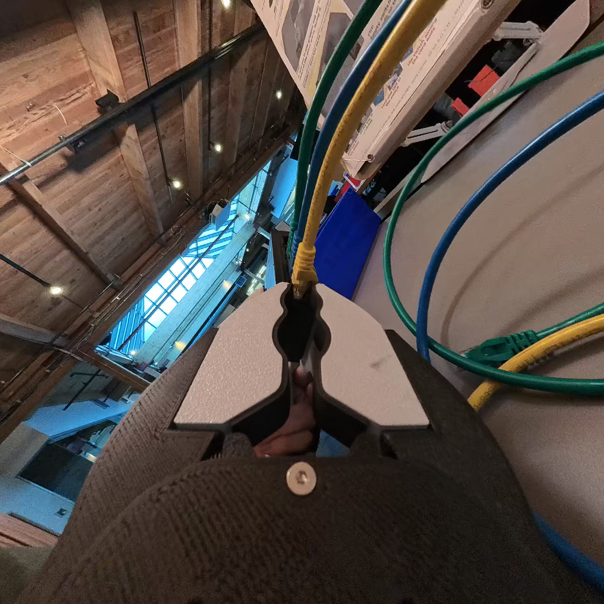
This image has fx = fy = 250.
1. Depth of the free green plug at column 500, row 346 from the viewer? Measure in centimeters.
13.0cm
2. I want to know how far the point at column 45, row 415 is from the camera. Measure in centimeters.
438.7cm
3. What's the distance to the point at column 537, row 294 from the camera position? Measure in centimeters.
13.7cm
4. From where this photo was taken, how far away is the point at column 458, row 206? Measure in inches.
11.0in
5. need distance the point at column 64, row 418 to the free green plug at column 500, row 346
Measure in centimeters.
666.1cm
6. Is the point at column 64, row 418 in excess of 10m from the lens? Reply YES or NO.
NO
